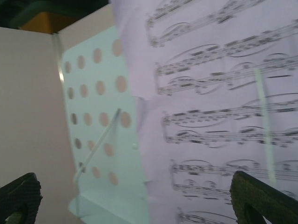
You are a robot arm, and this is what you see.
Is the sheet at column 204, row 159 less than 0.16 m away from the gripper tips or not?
Yes

